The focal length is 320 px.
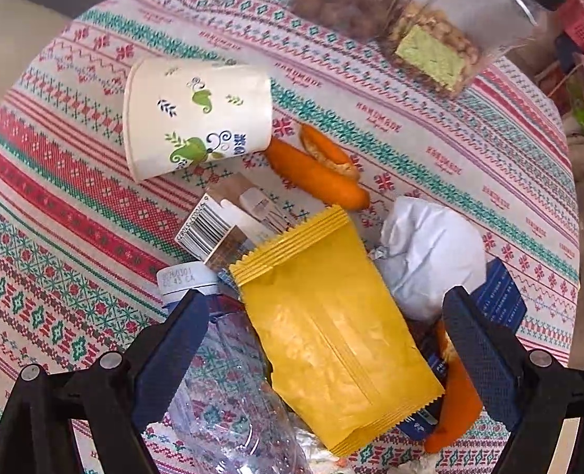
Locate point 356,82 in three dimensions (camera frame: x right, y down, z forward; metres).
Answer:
(0.052, -0.128, 0.241)

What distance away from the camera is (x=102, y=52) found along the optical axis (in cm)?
19.0

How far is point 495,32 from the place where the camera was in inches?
6.98

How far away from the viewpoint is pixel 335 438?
152 mm

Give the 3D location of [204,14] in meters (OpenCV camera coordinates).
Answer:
(-0.087, -0.199, 0.237)

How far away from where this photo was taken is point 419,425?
174 millimetres

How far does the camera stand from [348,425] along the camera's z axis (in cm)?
14.9

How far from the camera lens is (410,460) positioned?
0.583ft

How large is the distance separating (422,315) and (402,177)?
11.3 cm

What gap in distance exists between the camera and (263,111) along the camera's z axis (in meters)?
0.16

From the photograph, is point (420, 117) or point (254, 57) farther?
point (420, 117)

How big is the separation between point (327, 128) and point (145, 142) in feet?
0.44

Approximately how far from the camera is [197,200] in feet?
0.63

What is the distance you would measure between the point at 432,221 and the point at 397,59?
176mm

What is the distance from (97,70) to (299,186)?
18.0cm

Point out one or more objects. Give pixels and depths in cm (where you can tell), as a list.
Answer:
- yellow wrapper [332, 331]: 13.6 cm
- desk [44, 238]

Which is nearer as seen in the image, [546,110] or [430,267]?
[430,267]

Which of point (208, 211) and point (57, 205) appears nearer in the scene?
point (208, 211)
